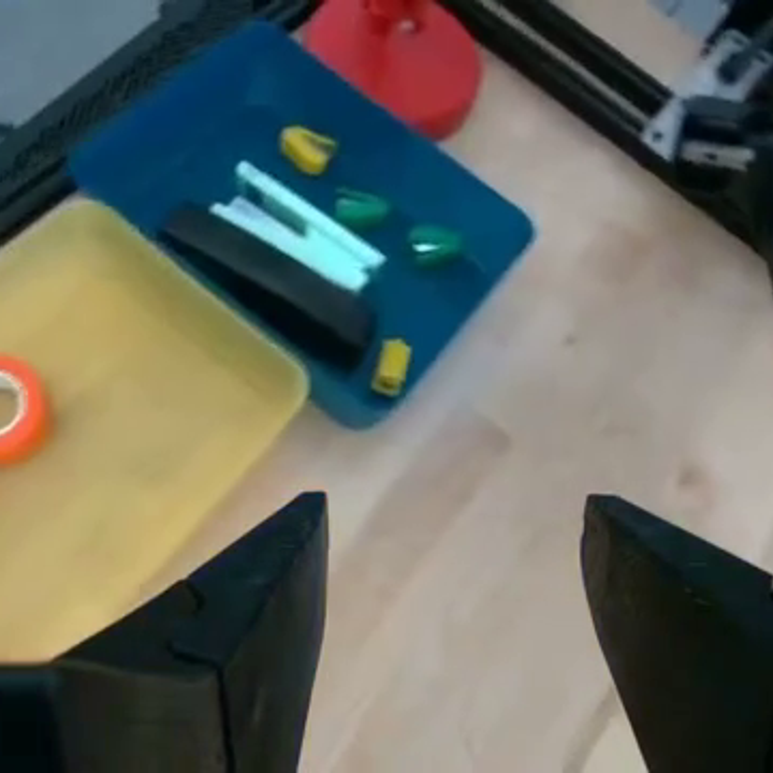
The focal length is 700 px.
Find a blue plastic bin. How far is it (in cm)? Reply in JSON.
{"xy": [477, 205], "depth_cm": 48.7}
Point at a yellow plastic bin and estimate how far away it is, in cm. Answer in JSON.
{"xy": [134, 323], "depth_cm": 45.9}
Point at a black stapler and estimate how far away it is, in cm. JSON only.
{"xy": [267, 280], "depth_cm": 43.3}
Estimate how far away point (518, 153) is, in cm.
57.8
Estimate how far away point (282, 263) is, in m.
0.439
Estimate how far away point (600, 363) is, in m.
0.519
